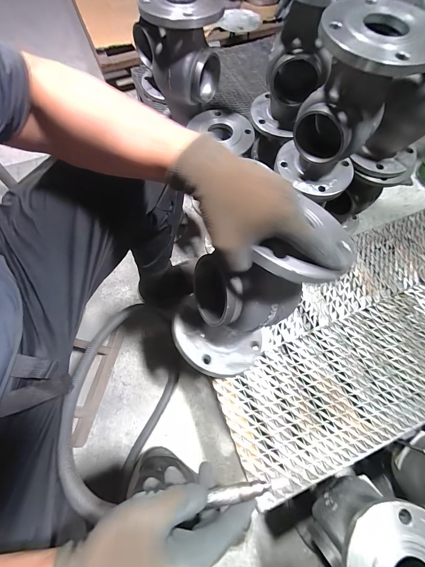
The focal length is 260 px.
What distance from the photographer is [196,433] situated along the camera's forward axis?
0.677 metres

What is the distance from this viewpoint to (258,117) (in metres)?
0.654

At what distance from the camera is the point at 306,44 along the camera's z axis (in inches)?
18.85

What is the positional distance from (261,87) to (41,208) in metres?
0.823

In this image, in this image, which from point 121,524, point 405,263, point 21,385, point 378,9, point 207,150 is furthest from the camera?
point 405,263

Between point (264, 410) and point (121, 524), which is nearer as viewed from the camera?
point (121, 524)

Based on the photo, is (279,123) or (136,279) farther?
(136,279)

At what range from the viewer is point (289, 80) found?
0.572 metres

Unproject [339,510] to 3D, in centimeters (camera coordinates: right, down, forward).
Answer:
(22.4, 39.9, 49.4)

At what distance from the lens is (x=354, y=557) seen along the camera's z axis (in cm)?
39.1

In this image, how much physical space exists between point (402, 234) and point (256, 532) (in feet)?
2.534

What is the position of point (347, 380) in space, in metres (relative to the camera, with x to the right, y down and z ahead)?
(0.269, 0.191, 0.536)

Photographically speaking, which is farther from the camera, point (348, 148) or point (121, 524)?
point (348, 148)

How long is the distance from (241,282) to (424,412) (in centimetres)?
47.8

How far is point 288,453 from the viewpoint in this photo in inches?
19.37

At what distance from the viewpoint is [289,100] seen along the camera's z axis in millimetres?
561

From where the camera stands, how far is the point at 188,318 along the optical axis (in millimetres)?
511

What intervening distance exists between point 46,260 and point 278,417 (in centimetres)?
48.4

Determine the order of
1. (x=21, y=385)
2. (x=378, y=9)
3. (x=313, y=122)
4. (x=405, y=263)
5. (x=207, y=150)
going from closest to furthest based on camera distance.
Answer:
(x=207, y=150)
(x=21, y=385)
(x=378, y=9)
(x=313, y=122)
(x=405, y=263)

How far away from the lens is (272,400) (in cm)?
51.9

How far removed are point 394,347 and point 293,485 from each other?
335 mm

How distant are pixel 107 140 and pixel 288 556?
2.744ft

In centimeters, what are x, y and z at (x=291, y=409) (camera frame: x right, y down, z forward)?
(15.0, 23.6, 51.5)
